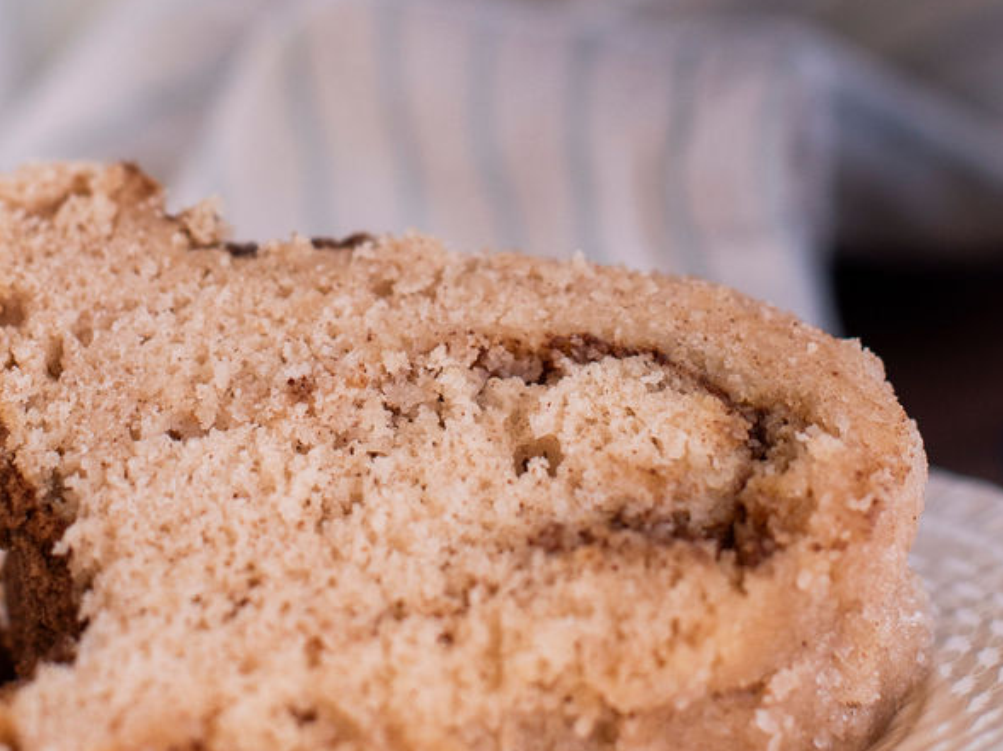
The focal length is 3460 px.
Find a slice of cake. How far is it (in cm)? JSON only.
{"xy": [394, 552], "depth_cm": 41.5}
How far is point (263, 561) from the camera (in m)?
0.414
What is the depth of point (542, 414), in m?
0.426
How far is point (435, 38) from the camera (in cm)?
59.9
